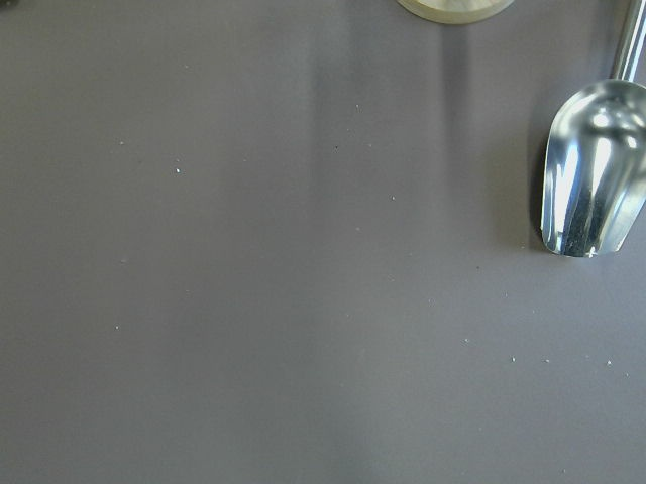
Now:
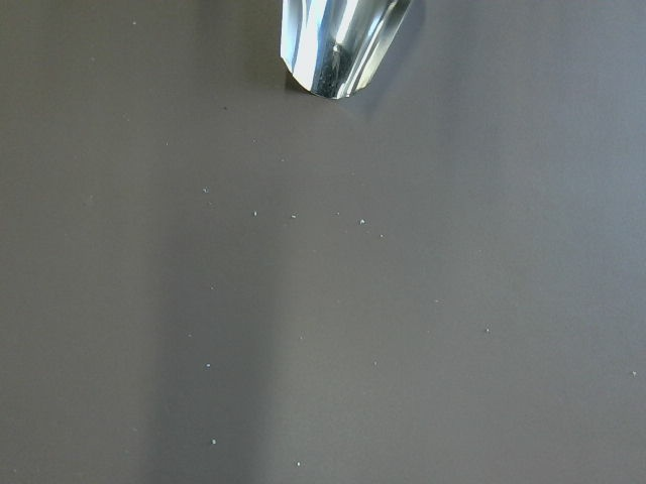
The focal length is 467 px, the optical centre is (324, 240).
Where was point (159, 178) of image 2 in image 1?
[424, 331]
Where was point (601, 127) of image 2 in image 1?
out of view
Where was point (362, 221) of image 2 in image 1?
[609, 363]
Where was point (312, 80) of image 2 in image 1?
[560, 242]
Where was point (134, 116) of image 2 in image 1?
[398, 277]
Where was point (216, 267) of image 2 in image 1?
[481, 410]
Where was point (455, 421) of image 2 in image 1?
out of view
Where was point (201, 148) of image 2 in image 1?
[460, 303]
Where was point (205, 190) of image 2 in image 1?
[466, 340]
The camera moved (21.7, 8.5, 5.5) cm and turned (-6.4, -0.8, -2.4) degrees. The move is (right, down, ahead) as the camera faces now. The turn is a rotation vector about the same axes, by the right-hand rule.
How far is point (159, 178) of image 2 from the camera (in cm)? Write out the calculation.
Same point in image 1: (424, 331)
Lens distortion: small
With the camera's turn undone = (424, 331) rotated by (6.4, 0.8, 2.4) degrees = (426, 282)
Shift in x = 426 - 159 = 267 px
Pixels from centre = 426 - 324 = 102 px
Depth = (focal length * move right - pixels from centre * move ahead) / shift = (467 * 21.7 - 102 * 5.5) / 267 = (10133.9 - 561) / 267 = 9572.9 / 267 = 35.9 cm
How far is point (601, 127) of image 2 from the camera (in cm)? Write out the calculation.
Same point in image 1: out of view, so can't triangulate
Estimated depth: about 34.0 cm
